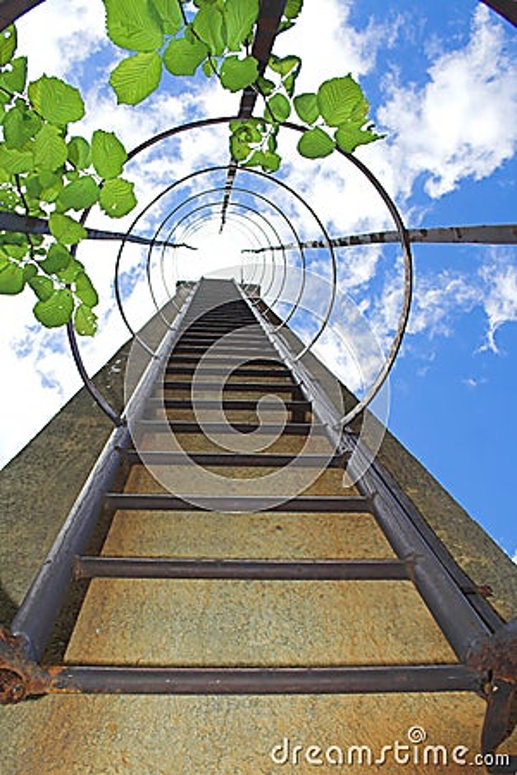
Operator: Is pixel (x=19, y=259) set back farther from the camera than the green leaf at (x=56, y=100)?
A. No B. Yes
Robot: B
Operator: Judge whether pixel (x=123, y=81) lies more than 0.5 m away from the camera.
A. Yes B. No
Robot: A
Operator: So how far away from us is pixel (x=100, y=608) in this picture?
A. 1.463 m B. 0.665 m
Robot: A
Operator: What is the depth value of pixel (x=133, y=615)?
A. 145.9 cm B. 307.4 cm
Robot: A
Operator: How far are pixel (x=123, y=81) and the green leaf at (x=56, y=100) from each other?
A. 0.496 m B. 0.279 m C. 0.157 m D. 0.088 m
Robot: D
